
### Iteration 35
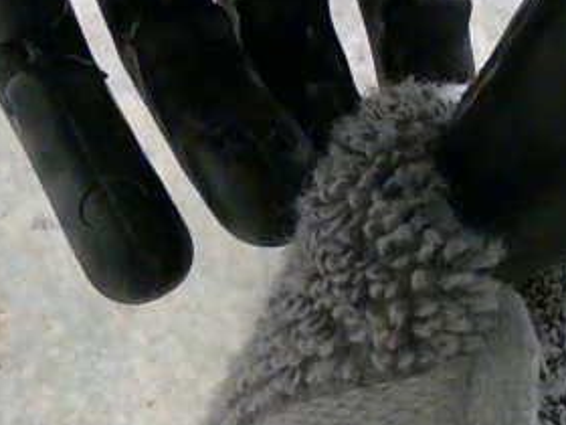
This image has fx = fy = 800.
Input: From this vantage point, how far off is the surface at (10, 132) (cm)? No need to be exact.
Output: The z-distance from the camera to the surface at (10, 132) is 70 cm.
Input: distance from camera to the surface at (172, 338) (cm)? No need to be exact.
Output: Looking through the camera, the surface at (172, 338) is about 69 cm away.
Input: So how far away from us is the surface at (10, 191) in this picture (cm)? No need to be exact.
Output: The camera is separated from the surface at (10, 191) by 69 cm.
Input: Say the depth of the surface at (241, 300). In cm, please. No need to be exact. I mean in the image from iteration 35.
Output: The depth of the surface at (241, 300) is 72 cm.

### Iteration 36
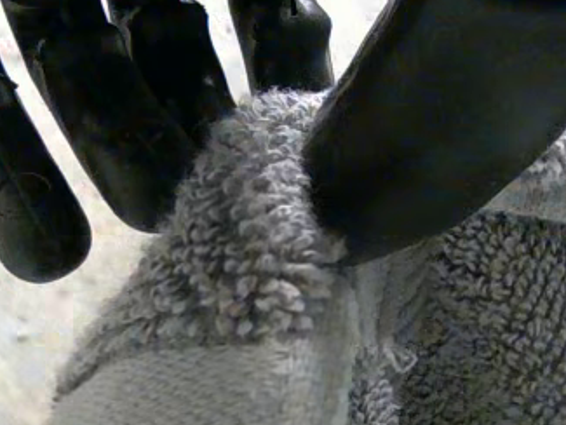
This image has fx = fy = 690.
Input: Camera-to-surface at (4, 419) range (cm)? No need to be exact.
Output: The scene depth at the surface at (4, 419) is 59 cm.
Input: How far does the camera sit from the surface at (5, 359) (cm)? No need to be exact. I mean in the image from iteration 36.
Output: The surface at (5, 359) is at a depth of 61 cm.
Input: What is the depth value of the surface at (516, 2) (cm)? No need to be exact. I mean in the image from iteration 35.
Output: The surface at (516, 2) has a depth from the camera of 92 cm.
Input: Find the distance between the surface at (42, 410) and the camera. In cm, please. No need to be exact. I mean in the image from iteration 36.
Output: Relative to the camera, the surface at (42, 410) sits at a depth of 61 cm.
